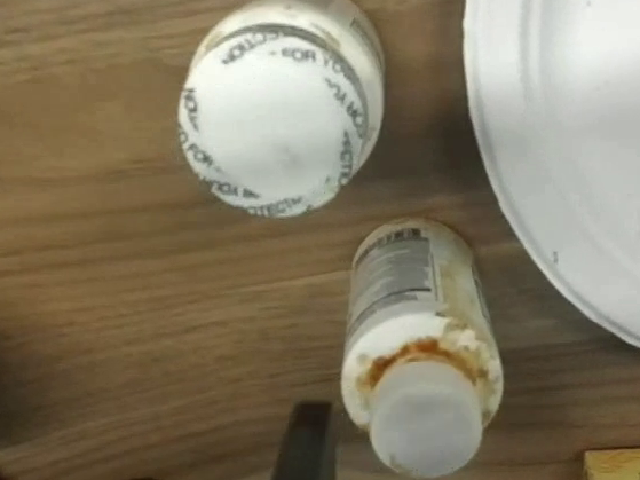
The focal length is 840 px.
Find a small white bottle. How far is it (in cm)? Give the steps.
Location: (421, 356)
Edge pixels: (346, 348), (497, 348)
Size in the image = 497 - 346 = 151 px
Physical size ≈ 3.6 cm
Depth = focal length × physical size / size in the image = 840 × 3.6 / 151 = 20.0 cm
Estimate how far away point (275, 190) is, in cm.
18.3
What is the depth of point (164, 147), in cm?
26.4
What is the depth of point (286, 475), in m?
0.129
